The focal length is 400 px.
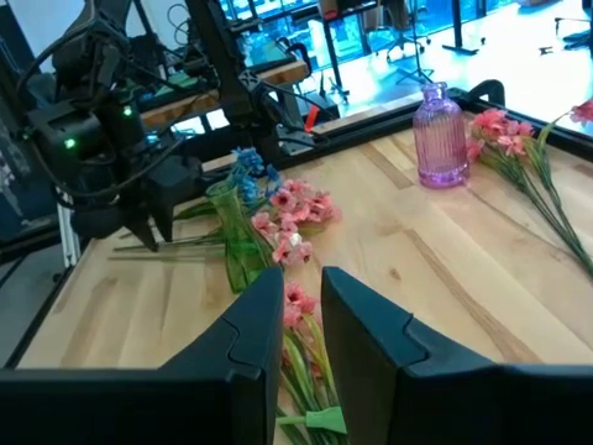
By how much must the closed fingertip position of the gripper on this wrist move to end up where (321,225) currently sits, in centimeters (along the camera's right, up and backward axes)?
(2.6, 1.5, -40.9)

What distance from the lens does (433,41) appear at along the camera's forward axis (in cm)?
433.6

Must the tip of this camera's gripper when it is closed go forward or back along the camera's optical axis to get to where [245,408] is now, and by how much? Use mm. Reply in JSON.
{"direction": "back", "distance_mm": 65}

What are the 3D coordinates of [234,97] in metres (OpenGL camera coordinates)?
(-0.099, 0.199, -0.643)

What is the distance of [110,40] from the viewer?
405 millimetres

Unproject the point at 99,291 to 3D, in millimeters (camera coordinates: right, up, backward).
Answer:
(-301, -105, -607)

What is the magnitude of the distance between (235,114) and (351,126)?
0.283 metres

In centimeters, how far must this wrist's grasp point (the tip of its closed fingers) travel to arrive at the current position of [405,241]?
35.8

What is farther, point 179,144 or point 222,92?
point 222,92

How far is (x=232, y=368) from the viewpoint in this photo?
0.059 metres

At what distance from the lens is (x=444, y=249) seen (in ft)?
1.392

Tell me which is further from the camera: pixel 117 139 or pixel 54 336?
pixel 54 336

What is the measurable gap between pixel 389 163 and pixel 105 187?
408 mm

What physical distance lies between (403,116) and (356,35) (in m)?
3.754

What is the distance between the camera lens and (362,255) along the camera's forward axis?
0.447 m

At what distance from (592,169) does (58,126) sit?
22.80 inches

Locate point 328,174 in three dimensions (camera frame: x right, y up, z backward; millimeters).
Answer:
(50, 76, -656)

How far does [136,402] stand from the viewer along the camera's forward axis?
0.114ft

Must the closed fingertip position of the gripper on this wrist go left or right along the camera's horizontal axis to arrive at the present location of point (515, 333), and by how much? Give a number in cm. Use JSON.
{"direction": "right", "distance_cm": 16.5}

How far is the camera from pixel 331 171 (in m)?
0.672

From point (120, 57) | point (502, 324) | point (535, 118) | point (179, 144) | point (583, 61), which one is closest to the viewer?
point (502, 324)

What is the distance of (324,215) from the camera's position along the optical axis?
0.529 m

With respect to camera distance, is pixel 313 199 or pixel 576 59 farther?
pixel 576 59

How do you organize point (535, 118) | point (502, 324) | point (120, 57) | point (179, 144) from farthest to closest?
1. point (535, 118)
2. point (179, 144)
3. point (120, 57)
4. point (502, 324)

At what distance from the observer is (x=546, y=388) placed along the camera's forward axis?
0.037m

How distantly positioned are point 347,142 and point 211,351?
0.768 metres

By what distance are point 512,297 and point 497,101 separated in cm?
54.2
